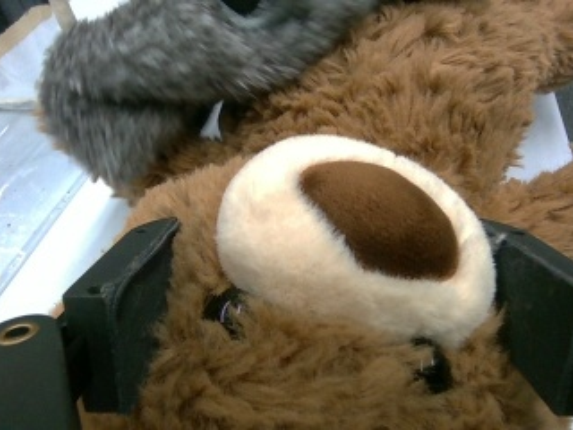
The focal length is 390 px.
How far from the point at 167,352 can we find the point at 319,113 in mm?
103

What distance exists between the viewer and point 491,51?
145 mm

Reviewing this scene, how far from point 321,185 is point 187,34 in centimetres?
9.5

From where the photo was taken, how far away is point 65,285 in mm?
214

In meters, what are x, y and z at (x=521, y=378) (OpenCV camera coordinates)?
(0.046, 0.032, 0.076)

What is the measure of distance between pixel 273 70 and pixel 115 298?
0.113 m

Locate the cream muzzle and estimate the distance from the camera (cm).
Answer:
(351, 233), 7.4 cm

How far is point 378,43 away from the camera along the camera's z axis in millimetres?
150

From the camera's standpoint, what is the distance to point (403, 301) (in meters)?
0.071

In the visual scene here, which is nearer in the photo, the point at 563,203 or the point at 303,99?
the point at 563,203

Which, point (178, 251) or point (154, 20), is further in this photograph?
point (154, 20)

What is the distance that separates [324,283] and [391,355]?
1.8cm

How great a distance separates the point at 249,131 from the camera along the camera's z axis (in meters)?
0.158

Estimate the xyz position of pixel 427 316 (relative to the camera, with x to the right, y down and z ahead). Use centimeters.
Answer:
(2.6, 1.9, 7.1)

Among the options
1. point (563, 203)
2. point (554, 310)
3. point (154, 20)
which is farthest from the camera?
point (154, 20)

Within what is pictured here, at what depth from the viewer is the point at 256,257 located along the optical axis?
0.076 metres

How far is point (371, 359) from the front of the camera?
0.072 meters

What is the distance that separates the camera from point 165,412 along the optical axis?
0.071 meters
